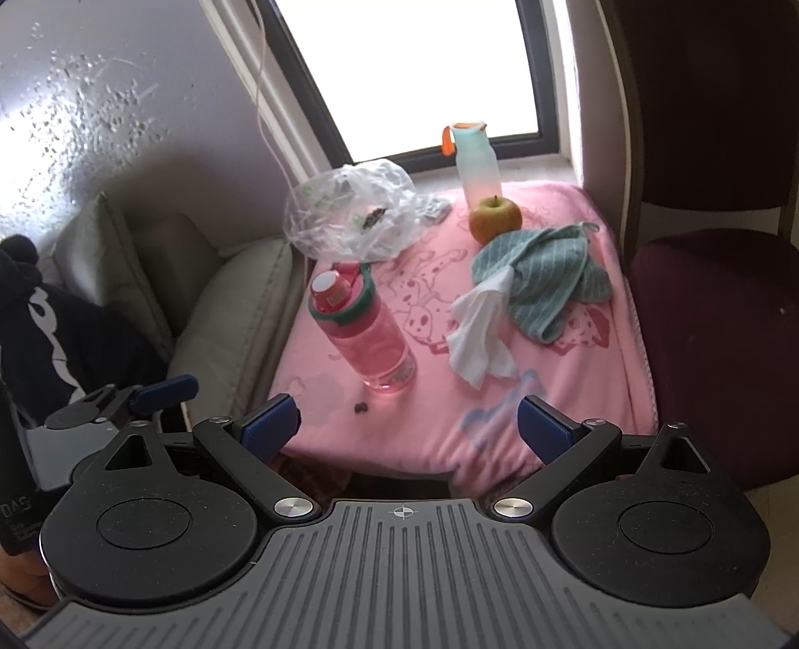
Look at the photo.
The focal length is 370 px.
**Which image half, right or left, should the arm drop a lid in so it is on the other side from the part of the teal towel at (550,262)?**
Left.

**If I poke the teal towel at (550,262) on its left side, will it slide toward the centre of the photo?**
No.

